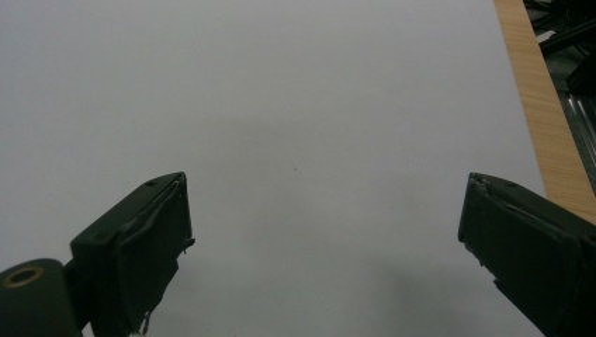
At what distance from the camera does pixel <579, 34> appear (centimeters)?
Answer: 85.2 centimeters
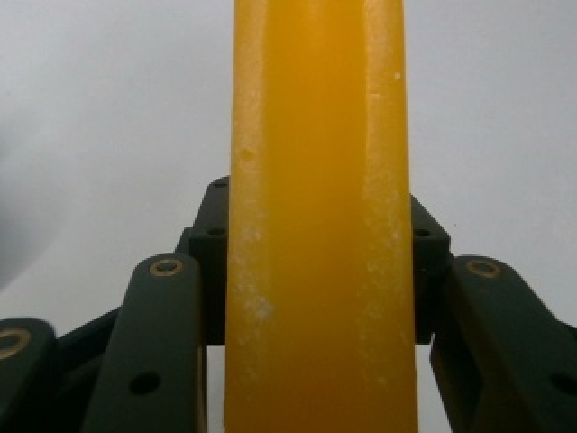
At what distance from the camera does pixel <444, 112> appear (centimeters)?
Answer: 22.4 centimeters
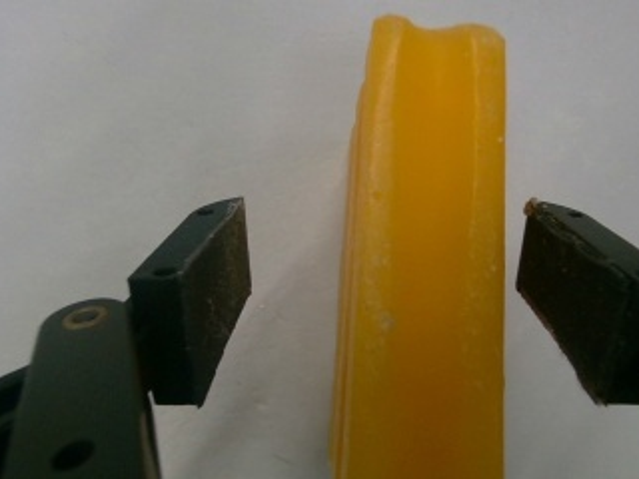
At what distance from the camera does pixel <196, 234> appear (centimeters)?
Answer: 8.8 centimeters
